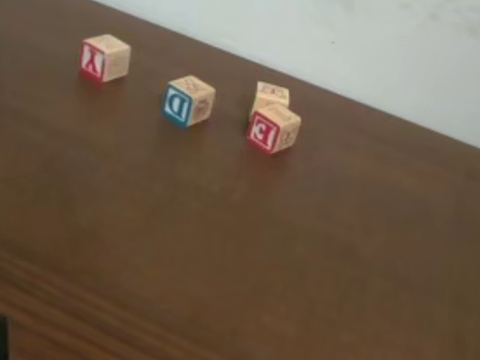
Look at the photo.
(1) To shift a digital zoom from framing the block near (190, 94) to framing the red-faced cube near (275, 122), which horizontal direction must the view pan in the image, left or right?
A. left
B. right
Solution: B
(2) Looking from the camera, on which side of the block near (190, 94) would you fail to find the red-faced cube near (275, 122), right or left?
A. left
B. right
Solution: A
